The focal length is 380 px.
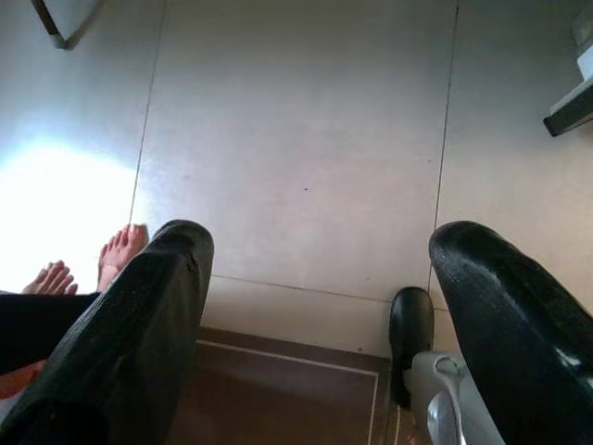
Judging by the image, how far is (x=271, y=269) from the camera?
2.209 feet

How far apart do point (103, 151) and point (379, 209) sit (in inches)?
22.02

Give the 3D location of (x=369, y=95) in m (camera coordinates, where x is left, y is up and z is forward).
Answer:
(-0.120, 0.220, 0.658)

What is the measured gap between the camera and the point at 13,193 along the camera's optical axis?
31.41 inches

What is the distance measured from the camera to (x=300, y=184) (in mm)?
673

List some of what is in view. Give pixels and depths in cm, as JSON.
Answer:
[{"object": "tiled floor", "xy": [305, 139], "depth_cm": 67.7}]

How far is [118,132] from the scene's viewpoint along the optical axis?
2.489 ft

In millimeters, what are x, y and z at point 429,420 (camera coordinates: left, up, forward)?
(-126, -194, 369)

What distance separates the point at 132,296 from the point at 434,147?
2.089 ft

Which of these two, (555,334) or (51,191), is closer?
(555,334)

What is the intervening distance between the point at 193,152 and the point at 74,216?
0.285m

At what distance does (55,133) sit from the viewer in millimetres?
789

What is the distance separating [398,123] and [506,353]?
0.622m

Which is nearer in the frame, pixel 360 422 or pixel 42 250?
pixel 360 422

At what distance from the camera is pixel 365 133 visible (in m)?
0.656

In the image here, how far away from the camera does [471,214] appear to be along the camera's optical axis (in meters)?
0.616

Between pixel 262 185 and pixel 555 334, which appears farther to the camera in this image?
pixel 262 185

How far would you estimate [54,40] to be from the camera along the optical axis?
0.791m
